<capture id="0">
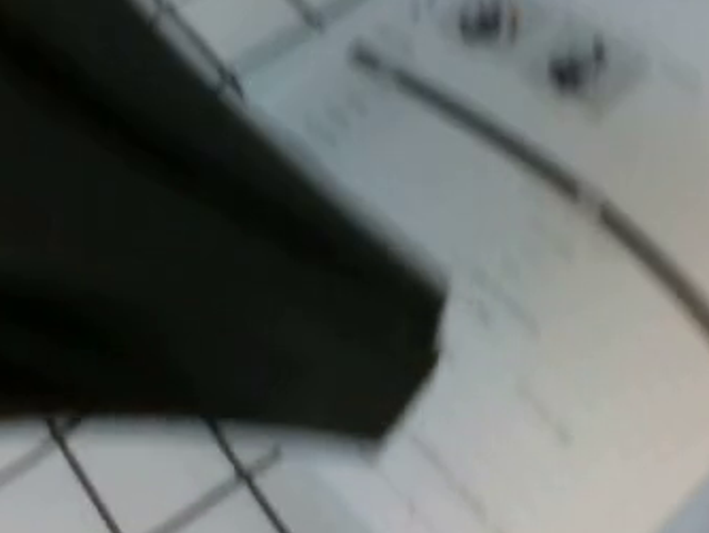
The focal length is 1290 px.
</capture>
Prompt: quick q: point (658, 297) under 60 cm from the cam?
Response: yep

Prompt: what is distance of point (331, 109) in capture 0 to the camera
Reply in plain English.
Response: Looks like 45.4 cm.

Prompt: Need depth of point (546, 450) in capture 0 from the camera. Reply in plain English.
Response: The camera is 36.5 cm from point (546, 450) in capture 0.

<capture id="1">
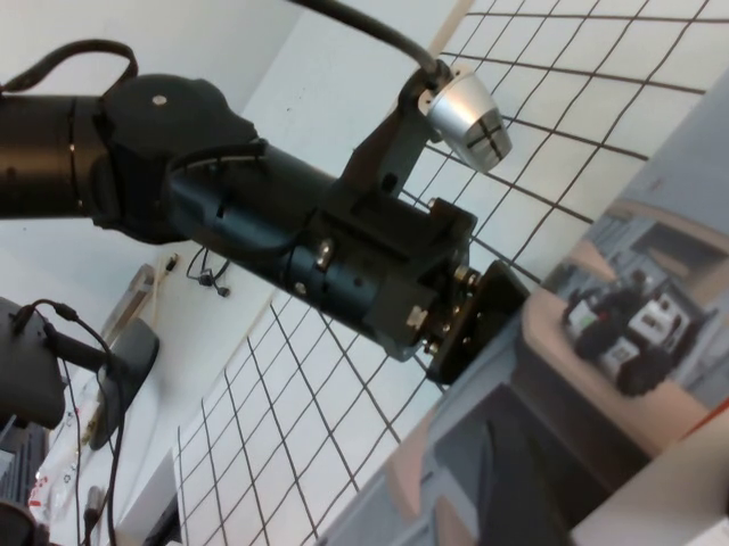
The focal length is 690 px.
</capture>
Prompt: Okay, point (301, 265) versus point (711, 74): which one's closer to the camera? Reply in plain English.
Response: Point (301, 265) is closest.

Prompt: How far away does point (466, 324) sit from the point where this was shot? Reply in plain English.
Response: The depth is 27.5 cm.

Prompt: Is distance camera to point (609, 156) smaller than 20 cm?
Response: nope

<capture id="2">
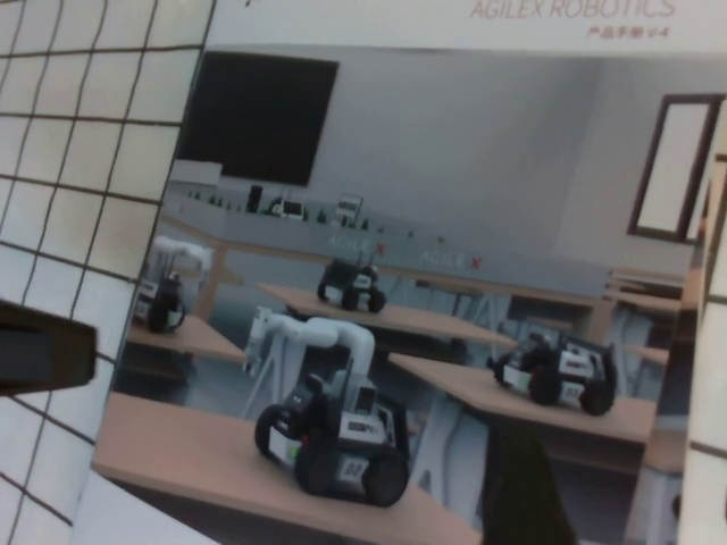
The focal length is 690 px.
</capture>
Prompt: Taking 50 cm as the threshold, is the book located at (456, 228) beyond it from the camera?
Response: nope

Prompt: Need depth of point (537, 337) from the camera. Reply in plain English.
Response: 23.6 cm, roughly.

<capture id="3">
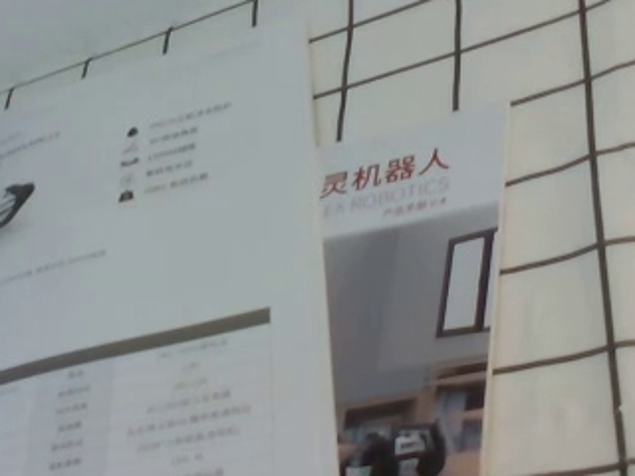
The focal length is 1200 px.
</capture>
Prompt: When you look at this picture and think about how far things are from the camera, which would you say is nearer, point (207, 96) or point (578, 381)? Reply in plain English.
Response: Pretty sure it's point (578, 381).

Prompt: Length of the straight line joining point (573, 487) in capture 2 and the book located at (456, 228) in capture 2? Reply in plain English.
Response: Close to 9.9 cm.

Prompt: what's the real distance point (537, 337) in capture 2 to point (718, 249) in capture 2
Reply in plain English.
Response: It comes to 6.1 cm.

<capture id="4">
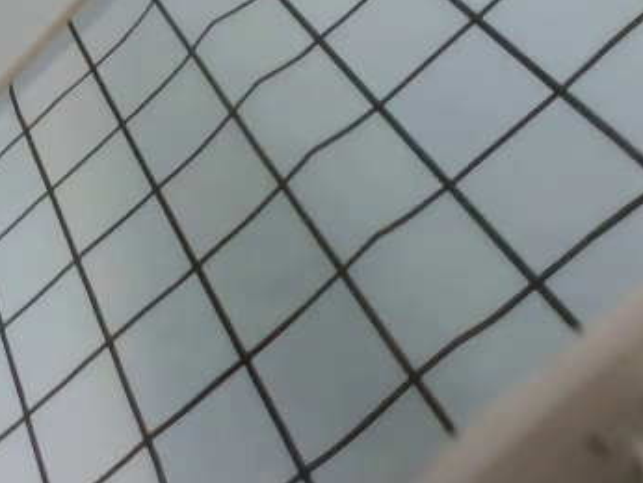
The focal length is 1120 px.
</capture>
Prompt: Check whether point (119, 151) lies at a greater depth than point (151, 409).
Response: yep

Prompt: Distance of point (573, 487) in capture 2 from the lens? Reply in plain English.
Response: Depth: 22.1 cm.

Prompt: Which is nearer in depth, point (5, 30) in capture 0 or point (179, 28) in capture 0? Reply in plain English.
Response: That would be point (5, 30) in capture 0.

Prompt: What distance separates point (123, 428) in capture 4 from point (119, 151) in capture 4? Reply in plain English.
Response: Around 12.8 cm.

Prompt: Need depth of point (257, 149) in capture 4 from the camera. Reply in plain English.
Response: That's 39.3 cm.

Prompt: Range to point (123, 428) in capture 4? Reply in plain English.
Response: The depth is 36.2 cm.

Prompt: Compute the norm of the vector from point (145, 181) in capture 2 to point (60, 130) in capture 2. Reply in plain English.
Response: Close to 9.1 cm.

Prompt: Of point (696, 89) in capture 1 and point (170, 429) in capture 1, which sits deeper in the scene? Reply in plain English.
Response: Point (170, 429) in capture 1 lies farther out.

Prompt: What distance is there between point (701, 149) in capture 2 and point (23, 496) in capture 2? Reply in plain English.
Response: Approximately 36.2 cm.

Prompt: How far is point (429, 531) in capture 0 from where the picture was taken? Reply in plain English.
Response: Its depth is about 36.1 cm.

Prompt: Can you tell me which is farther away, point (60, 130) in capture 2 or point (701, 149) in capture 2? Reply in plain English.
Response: Probably point (60, 130) in capture 2.

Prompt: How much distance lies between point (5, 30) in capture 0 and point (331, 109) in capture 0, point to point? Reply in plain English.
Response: Looks like 32.2 cm.

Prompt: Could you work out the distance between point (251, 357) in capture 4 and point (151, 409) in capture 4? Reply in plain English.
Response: It's about 4.0 cm.

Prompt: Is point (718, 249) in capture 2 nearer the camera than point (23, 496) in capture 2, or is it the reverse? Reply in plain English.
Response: That would be point (718, 249) in capture 2.

